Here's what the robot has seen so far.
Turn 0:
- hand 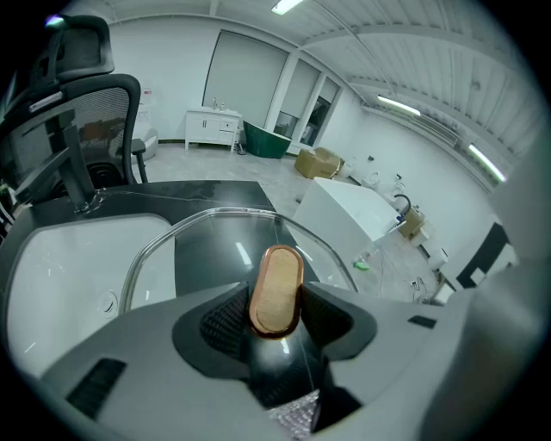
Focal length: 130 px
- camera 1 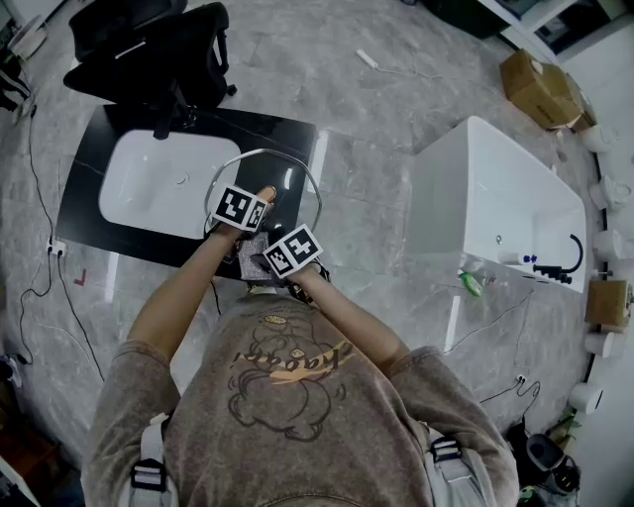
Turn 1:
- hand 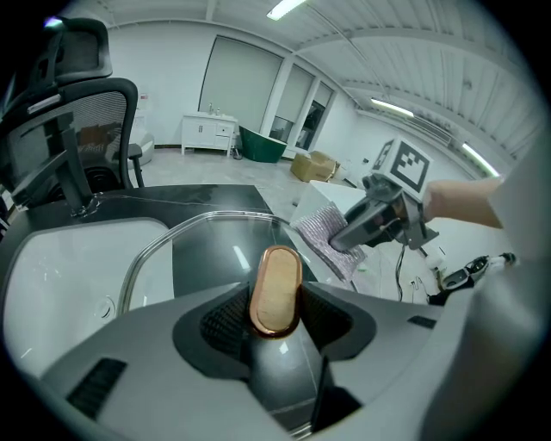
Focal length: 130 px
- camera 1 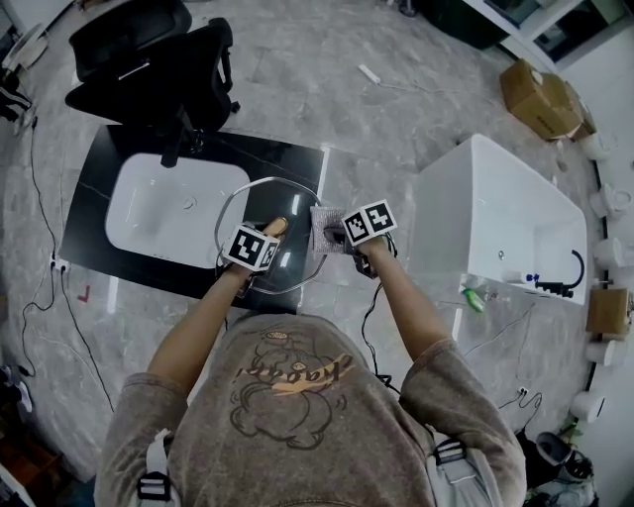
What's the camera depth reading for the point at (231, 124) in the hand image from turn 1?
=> 2.1 m.
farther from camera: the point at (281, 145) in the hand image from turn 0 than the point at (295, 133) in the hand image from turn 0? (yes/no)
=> No.
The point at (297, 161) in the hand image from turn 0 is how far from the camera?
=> 2.9 m.
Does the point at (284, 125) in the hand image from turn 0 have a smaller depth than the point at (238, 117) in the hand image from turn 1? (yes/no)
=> No.
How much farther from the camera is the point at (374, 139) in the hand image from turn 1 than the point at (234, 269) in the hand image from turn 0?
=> 3.1 m.
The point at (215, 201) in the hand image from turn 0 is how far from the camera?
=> 0.2 m.
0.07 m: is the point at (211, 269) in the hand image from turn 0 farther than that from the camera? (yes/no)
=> Yes.
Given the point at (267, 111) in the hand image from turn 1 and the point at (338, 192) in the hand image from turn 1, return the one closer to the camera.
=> The point at (338, 192) in the hand image from turn 1.
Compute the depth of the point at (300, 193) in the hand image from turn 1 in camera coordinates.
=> 2.2 m.
